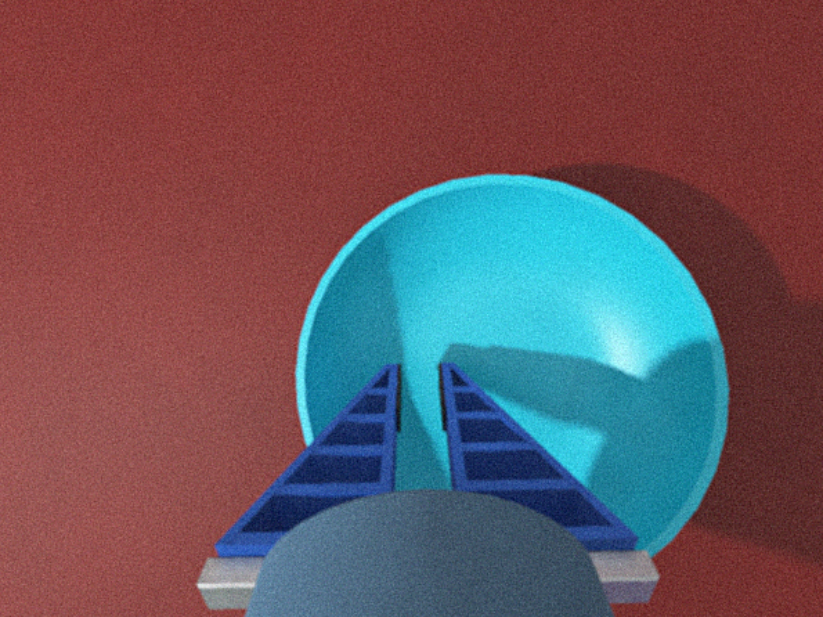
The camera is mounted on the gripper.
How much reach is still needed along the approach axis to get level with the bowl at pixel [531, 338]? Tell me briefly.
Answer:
Something like 1.2 cm.
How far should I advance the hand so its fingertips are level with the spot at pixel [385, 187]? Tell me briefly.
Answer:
About 5.9 cm along the axis.
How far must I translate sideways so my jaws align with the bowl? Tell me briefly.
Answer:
Roughly 4.3 cm to the right for the bowl.
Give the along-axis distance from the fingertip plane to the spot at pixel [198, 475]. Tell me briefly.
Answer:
Still 0.9 cm.
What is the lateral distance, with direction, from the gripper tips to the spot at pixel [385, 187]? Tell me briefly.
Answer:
1.4 cm to the left.
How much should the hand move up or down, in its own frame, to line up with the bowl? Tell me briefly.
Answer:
I'd say 0.8 cm up.
